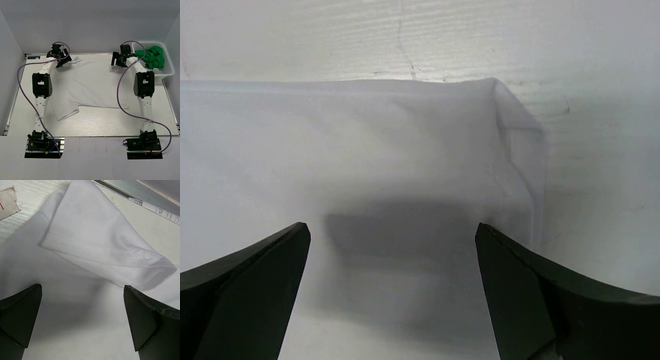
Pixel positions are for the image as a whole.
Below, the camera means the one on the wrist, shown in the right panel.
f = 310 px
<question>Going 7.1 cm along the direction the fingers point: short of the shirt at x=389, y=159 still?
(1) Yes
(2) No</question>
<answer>2</answer>
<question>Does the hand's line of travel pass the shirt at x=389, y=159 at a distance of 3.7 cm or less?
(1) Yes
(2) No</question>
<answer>1</answer>
